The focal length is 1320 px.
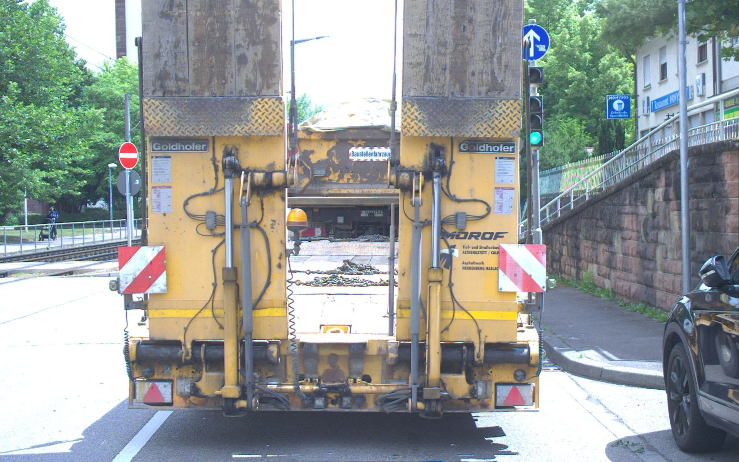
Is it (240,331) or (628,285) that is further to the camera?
(628,285)

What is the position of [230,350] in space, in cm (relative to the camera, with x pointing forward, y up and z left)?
(770, -72, 80)

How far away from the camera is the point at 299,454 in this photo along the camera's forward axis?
8140 millimetres

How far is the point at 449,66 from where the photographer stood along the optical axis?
25.0 feet

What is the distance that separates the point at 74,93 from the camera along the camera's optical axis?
62.3 metres

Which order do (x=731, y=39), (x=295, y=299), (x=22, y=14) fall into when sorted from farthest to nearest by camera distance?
(x=22, y=14) > (x=731, y=39) > (x=295, y=299)

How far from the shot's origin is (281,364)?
7797 millimetres

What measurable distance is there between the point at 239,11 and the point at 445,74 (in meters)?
1.24

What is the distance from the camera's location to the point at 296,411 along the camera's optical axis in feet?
26.0

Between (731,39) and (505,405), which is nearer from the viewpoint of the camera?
(505,405)

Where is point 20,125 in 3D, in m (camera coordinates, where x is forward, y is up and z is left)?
(56.37, 4.29, 14.82)

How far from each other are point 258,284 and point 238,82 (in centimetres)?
118

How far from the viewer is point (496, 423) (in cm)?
781

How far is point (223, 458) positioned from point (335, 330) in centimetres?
105

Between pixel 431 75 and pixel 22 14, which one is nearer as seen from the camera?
pixel 431 75

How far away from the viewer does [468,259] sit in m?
7.74

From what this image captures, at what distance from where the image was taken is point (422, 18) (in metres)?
7.59

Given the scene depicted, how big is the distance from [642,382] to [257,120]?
4690 millimetres

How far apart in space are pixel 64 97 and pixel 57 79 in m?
0.84

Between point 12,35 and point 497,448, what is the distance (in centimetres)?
4938

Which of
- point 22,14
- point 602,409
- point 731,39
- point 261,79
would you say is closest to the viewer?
point 261,79

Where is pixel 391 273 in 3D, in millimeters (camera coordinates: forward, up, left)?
(12094, -432, -223)

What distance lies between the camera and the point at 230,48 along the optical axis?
7.55 metres
